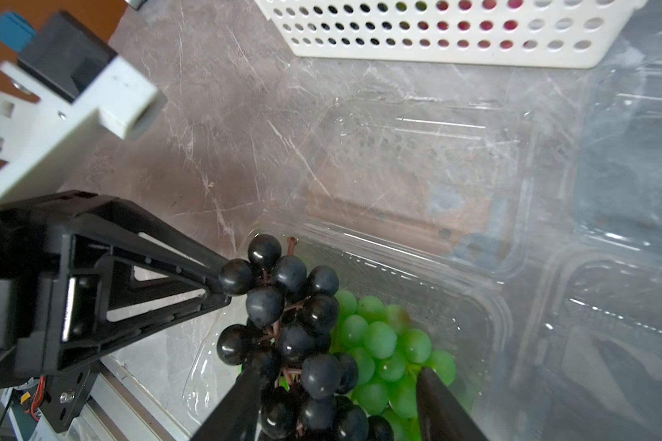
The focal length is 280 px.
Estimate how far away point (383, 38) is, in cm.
24.2
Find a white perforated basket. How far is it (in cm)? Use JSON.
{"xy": [498, 24], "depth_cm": 19.0}
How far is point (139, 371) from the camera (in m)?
0.276
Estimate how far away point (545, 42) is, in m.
0.189
